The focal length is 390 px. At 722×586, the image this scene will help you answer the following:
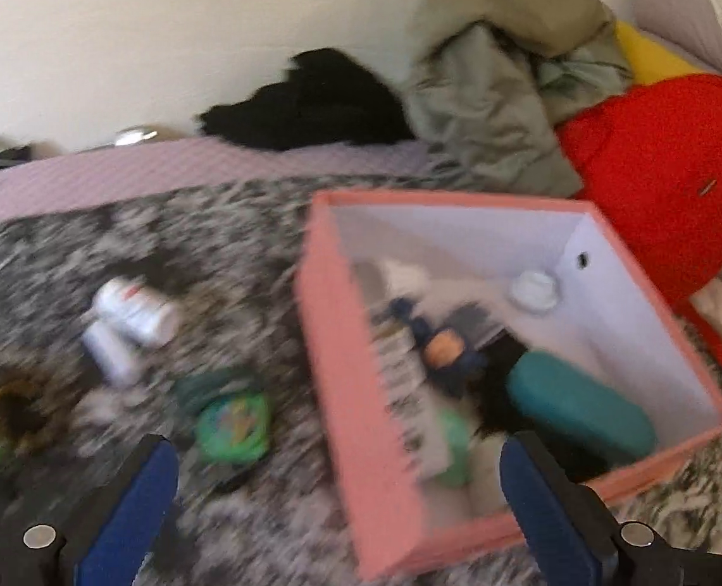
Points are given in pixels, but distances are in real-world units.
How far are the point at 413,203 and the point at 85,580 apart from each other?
0.348 metres

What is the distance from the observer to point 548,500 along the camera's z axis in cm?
7.8

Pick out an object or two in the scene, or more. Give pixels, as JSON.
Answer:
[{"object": "teal case", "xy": [579, 407]}, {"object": "red backpack", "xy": [690, 176]}, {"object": "brown scrunchie", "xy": [16, 410]}, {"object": "green toy", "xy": [231, 423]}, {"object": "pink box", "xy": [342, 385]}, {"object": "olive jacket", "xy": [494, 75]}]

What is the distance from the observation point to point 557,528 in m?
0.071

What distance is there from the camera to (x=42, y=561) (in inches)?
1.70

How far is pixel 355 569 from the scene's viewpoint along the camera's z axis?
255mm

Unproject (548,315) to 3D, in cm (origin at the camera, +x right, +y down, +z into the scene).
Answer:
(22.1, 2.5, 43.9)

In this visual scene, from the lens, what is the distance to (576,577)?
59mm

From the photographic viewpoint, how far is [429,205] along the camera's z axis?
0.358 meters

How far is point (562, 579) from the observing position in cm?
6.4

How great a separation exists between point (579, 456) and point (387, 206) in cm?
28.7

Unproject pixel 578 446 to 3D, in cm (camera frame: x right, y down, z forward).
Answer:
(20.1, 13.8, 31.2)

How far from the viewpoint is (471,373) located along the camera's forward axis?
0.345 m
